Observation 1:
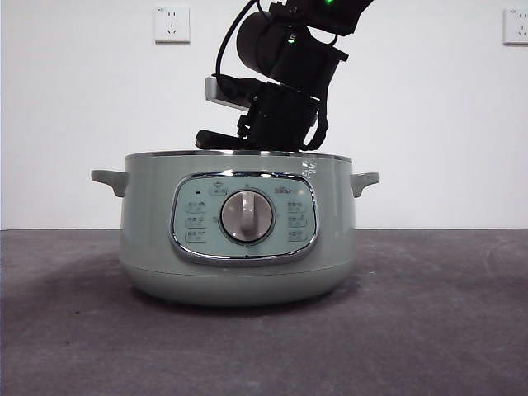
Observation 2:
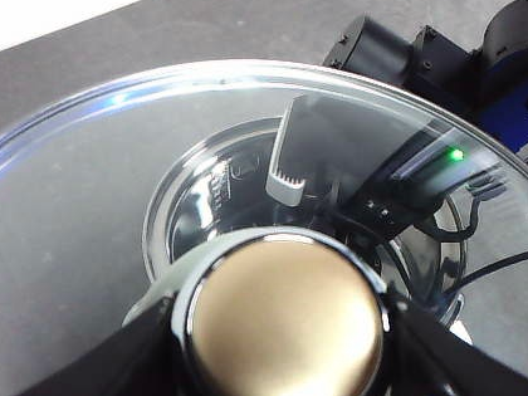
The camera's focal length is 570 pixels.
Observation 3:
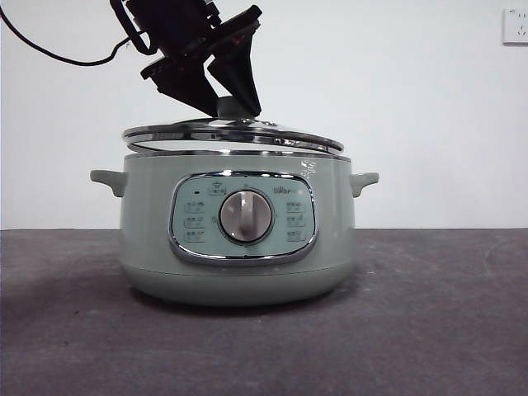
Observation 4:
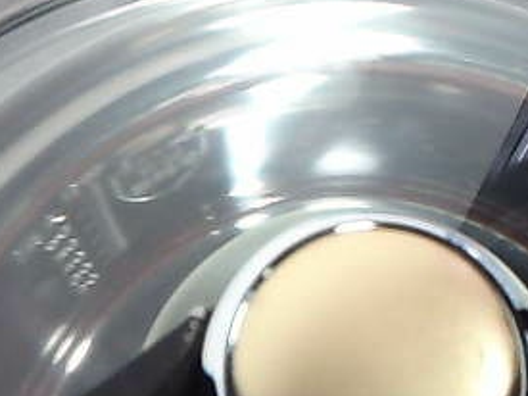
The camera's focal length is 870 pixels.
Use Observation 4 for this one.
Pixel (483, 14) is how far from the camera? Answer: 194 mm
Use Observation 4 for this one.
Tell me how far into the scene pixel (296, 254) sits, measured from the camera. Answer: 111 mm
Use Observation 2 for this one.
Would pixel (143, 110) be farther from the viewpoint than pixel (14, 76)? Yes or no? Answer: no
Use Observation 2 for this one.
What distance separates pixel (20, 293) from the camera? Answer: 197 mm
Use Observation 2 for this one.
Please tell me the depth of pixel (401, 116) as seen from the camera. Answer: 214 mm
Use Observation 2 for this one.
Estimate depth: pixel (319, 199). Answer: 235 mm
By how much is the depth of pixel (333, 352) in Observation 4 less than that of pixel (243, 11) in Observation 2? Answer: 723 mm
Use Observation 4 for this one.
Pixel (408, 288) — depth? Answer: 107 mm
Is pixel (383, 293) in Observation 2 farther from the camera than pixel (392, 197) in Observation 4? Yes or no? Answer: no
